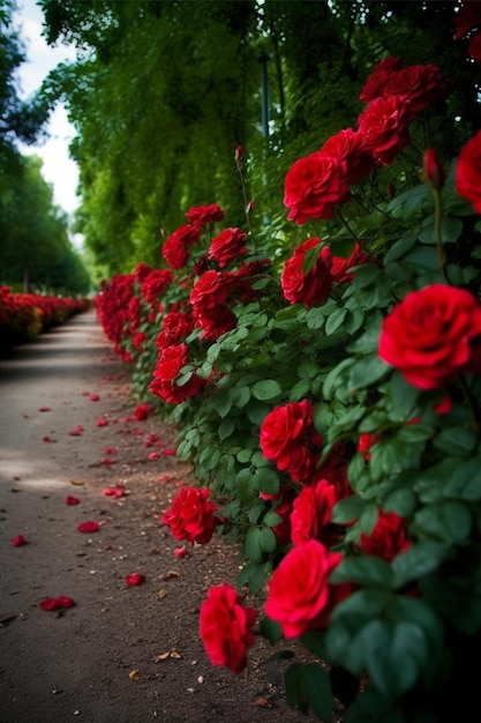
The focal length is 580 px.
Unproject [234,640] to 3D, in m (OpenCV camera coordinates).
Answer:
(-0.01, 0.57, 1.18)

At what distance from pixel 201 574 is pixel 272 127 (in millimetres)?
2895

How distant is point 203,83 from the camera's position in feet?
18.4

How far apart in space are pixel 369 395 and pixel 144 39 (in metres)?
4.37

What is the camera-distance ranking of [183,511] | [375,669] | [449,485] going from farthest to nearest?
[183,511]
[449,485]
[375,669]

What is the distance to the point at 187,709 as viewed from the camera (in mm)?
1994

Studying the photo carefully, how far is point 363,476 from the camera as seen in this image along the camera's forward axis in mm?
1192

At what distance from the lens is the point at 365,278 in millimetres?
1371

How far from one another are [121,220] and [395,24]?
8.82 metres

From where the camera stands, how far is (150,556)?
3.27 meters

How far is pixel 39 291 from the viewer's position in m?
45.0

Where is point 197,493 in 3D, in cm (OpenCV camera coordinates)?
(-13, 41, 181)

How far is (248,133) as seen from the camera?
19.2 feet

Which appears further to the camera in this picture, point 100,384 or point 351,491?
point 100,384

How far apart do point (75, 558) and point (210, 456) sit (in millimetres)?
1678

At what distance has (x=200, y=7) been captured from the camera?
411 centimetres

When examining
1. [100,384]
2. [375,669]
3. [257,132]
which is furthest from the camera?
[100,384]

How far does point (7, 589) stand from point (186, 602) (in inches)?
35.0

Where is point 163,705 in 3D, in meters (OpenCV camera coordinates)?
(-0.27, 1.20, 2.03)

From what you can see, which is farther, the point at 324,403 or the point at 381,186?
the point at 381,186

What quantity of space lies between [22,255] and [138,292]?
20297mm

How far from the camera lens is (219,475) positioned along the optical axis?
213cm

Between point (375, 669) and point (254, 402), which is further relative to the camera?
point (254, 402)
